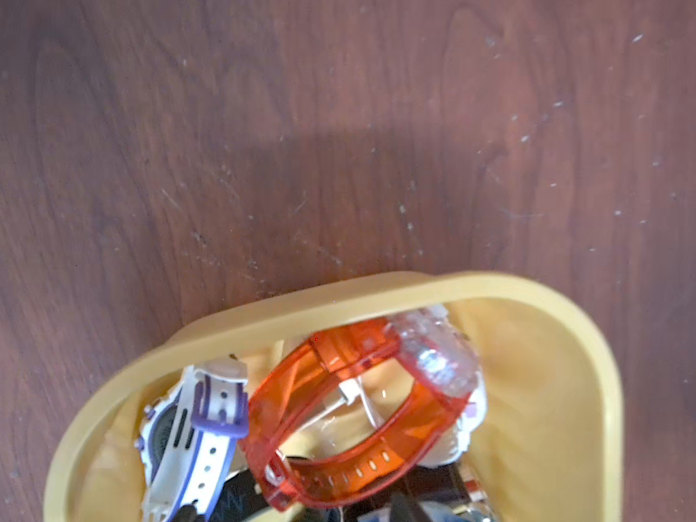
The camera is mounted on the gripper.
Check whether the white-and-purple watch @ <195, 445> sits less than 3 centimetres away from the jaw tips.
No.
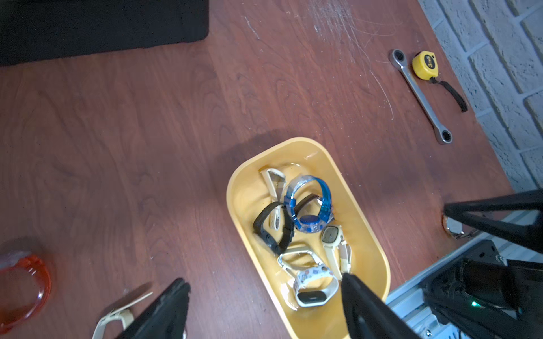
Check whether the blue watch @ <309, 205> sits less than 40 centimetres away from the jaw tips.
Yes.
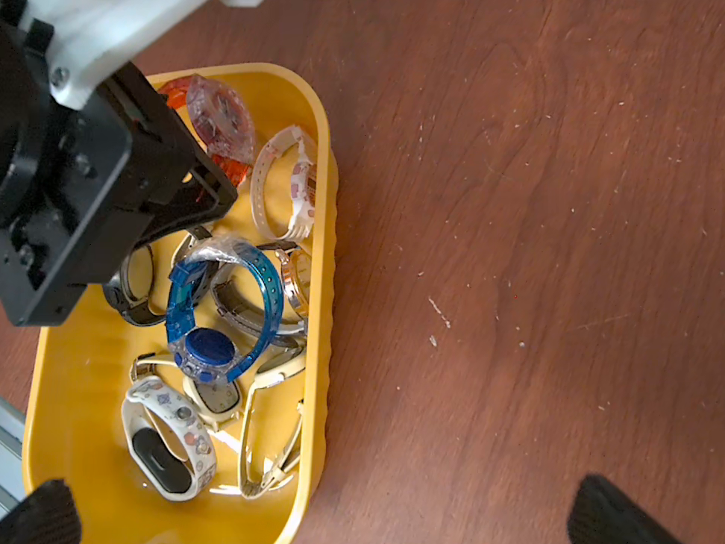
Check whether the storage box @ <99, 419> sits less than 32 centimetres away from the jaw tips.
Yes.
